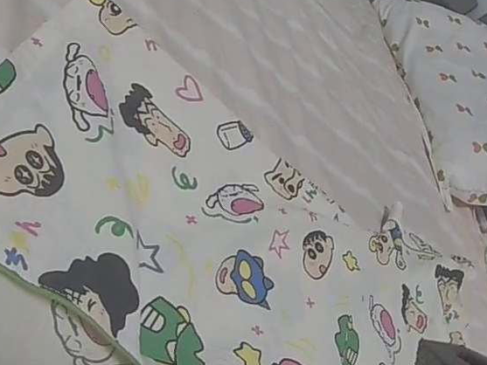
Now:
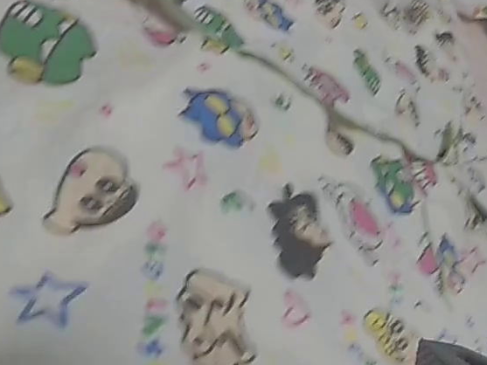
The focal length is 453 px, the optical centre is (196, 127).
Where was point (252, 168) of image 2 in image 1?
out of view
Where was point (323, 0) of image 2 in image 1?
[312, 240]
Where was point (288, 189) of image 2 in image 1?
out of view
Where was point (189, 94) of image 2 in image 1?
out of view
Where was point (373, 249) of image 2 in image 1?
out of view
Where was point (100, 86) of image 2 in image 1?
out of view
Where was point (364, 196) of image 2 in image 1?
out of view
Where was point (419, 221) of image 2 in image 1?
out of view
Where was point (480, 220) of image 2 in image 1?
out of view
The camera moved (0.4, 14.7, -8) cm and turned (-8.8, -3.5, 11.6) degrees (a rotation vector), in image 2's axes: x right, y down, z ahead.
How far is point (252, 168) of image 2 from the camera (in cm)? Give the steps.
Same point in image 1: out of view, so can't triangulate
Depth by eye ≈ 26.9 cm
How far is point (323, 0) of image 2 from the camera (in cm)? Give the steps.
Same point in image 1: (312, 240)
Lens distortion: too large to triangulate
Depth by eye ≈ 44.9 cm
